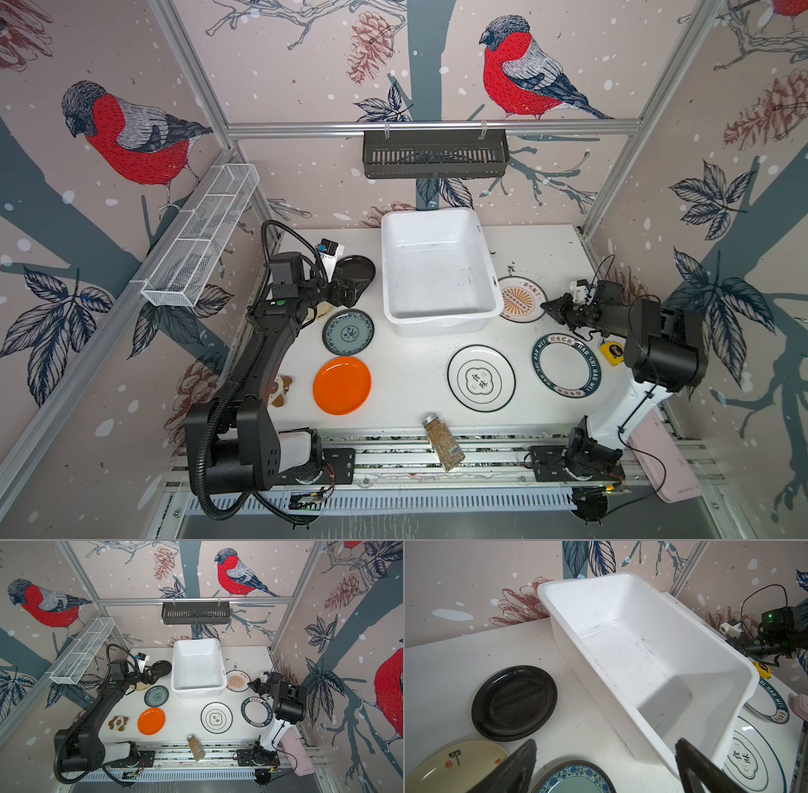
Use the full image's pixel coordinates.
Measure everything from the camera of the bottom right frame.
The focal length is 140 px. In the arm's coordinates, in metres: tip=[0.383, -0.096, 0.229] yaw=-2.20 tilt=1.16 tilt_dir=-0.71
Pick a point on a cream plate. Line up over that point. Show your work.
Cream plate: at (448, 772)
Spot straight below the gripper: (582, 773)
Error right in the picture ≈ -0.205 m
Error up in the picture ≈ 0.000 m
Picture right, in the arm's axes = (cos(yaw), sin(yaw)) = (cos(-2.20), sin(-2.20)) = (-0.589, -0.808)
Picture up, in the arm's axes = (-sin(yaw), cos(yaw)) = (0.808, -0.589)
Move = error right × picture right + error up × picture up = -0.205 × (-0.589, -0.808) + 0.000 × (0.808, -0.589) = (0.121, 0.166) m
Target = tip + move = (0.383, -0.096) + (0.121, 0.166) = (0.504, 0.070) m
Length of the move = √(0.121² + 0.166²) = 0.205 m
Lined up before the move (within 0.02 m)? 0.205 ≥ 0.02, so no
